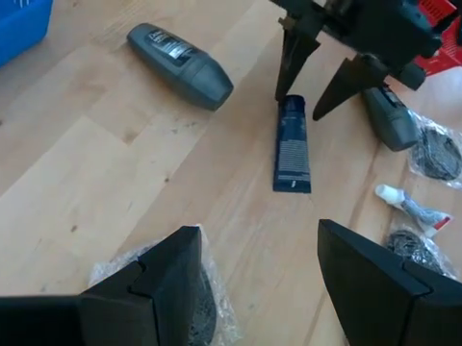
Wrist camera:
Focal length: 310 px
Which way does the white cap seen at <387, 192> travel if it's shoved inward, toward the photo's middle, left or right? left
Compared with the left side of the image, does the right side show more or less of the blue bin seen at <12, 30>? less
